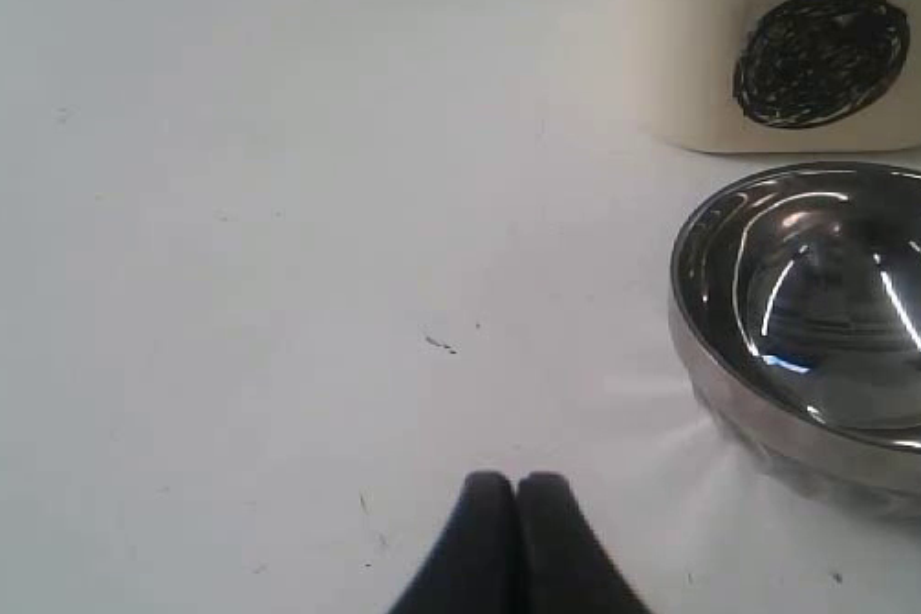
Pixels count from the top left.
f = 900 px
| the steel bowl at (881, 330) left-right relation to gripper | Right |
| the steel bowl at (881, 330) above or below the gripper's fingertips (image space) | Above |
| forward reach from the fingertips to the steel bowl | 6 inches |
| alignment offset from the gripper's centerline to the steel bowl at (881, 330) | Right by 4 inches / down by 1 inch |
